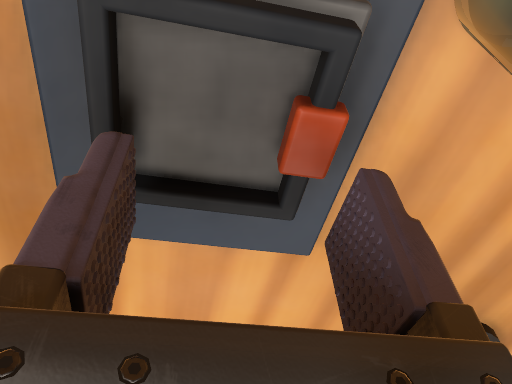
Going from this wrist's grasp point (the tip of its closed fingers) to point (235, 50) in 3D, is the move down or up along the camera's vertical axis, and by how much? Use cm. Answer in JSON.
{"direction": "up", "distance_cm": 4.5}

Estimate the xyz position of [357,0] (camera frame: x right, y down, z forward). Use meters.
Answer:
(0.030, -0.056, 0.112)

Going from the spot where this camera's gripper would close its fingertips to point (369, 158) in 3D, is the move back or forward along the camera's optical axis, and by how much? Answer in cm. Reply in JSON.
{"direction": "forward", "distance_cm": 5.1}

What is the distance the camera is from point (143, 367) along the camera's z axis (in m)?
0.06

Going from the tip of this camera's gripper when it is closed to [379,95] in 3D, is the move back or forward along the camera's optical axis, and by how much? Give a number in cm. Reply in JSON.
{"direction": "forward", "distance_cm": 1.8}

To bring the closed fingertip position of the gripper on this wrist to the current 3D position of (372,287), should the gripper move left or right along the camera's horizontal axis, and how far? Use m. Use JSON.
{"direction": "right", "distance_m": 0.037}

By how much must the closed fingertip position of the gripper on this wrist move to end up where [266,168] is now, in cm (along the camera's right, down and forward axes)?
(0.9, -1.0, 1.8)

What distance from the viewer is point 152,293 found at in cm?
24.9

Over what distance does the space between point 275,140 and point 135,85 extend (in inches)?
2.03

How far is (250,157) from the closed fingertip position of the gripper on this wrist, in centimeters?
2.1

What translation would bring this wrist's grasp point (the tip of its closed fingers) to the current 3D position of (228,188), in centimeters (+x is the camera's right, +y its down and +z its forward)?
(-0.6, -0.3, 2.2)

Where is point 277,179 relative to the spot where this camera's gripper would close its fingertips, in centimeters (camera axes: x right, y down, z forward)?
(1.3, -0.6, 2.2)

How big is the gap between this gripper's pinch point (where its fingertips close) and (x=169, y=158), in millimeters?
34

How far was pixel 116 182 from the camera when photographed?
9.7 cm

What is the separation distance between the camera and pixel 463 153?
0.18 metres

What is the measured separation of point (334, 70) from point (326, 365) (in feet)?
0.27

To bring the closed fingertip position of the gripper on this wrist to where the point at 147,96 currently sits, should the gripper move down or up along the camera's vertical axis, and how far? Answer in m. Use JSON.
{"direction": "up", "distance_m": 0.033}

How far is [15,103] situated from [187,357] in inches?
5.70

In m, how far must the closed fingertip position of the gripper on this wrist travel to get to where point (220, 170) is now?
0.02

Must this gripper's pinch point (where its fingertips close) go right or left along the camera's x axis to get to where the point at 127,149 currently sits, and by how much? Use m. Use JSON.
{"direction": "left", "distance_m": 0.031}
